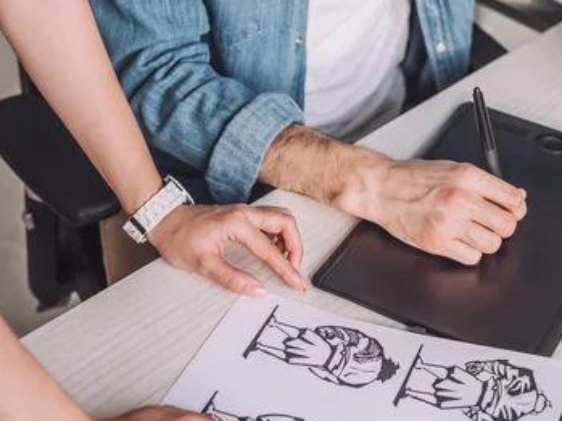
how far away is the shirt cuff at (248, 145) from the stylus pen at (487, 134)
In centimeters, please.
Answer:
20.5 cm
The stylus pen at (487, 134): how wide in centimeters?
Answer:
1.3 cm
